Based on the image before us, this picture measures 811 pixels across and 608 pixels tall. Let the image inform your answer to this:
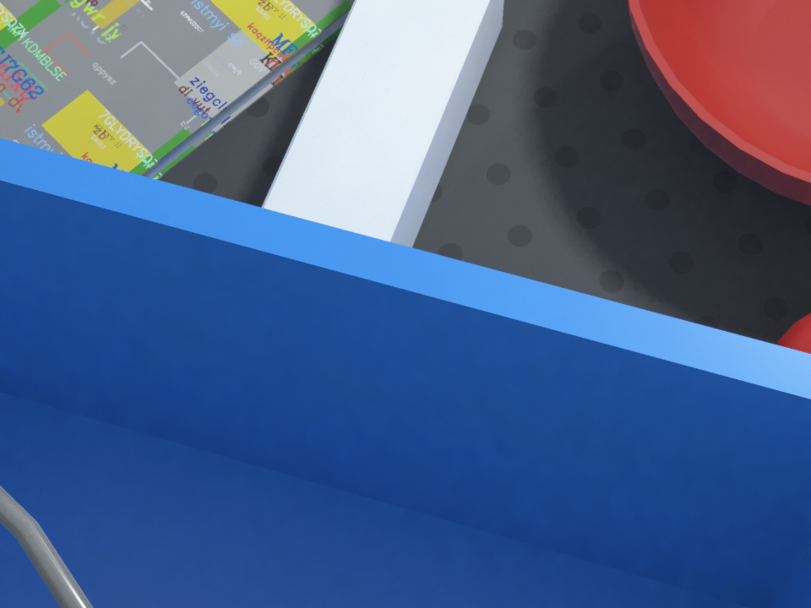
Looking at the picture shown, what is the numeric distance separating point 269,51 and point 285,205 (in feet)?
0.26

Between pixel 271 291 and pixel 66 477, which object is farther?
pixel 66 477

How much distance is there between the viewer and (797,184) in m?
0.49

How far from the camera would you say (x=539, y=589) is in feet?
1.63

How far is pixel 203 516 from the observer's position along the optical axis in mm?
508

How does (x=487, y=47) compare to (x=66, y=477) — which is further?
(x=487, y=47)

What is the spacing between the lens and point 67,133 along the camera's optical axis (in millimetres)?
552

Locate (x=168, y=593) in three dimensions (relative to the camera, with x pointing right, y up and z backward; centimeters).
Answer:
(-7.1, -8.6, -49.9)

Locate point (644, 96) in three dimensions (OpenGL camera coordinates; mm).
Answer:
(81, 70, -567)

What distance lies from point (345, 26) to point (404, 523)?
0.516 feet

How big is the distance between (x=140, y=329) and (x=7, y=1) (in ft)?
0.63

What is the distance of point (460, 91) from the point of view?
0.54m

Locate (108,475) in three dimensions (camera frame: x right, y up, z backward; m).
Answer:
(-0.091, -0.053, -0.514)

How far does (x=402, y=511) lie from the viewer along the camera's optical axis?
20.00 inches

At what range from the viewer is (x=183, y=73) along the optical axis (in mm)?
561

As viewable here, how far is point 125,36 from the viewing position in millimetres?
567

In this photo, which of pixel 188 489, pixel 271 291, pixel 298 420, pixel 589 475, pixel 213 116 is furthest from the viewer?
pixel 213 116

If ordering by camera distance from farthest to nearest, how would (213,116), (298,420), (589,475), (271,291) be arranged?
(213,116)
(298,420)
(589,475)
(271,291)

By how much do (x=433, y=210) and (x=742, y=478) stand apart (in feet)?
0.60

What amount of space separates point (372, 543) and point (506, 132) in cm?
14.9

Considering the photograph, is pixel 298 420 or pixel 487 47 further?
pixel 487 47

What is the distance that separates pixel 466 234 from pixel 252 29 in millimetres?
102

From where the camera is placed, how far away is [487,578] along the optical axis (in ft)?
1.64
